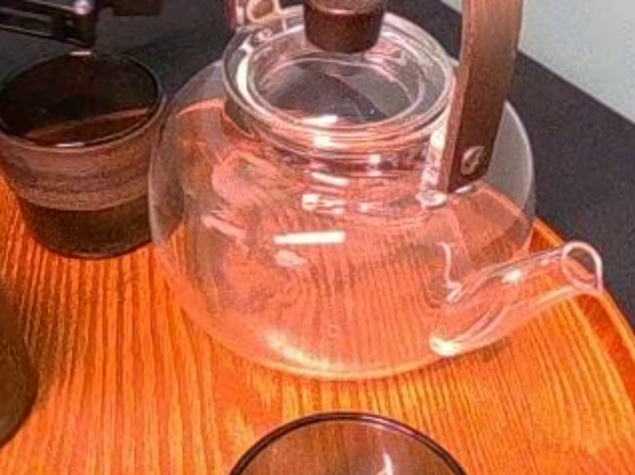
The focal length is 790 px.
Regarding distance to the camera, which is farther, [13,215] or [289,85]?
[13,215]

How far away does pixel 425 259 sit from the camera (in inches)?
9.76

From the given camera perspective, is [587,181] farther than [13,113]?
Yes

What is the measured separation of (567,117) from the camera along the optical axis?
1.391 feet

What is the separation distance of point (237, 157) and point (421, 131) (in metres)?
0.06

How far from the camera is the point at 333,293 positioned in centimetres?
25.4

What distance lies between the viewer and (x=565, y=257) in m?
0.22

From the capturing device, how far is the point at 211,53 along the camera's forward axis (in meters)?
0.47

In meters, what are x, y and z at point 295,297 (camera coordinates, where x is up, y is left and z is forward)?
(-0.020, 0.007, 0.258)

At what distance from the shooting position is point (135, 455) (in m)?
0.26

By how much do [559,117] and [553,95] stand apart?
23 millimetres

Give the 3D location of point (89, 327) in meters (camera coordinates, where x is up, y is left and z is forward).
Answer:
(-0.035, 0.088, 0.305)

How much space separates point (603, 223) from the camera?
36.1 centimetres

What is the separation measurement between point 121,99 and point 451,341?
182 millimetres

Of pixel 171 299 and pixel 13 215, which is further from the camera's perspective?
pixel 13 215

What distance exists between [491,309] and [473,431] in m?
0.05

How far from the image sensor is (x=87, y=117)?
1.156 ft

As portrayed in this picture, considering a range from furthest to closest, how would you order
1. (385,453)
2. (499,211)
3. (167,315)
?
1. (167,315)
2. (499,211)
3. (385,453)

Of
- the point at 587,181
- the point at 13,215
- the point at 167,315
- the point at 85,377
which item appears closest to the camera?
the point at 85,377

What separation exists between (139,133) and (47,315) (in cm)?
8.0

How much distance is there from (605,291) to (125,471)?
18.8cm

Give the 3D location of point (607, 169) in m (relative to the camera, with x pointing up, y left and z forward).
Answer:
(0.034, -0.145, 0.391)

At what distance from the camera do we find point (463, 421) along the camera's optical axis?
0.900 ft
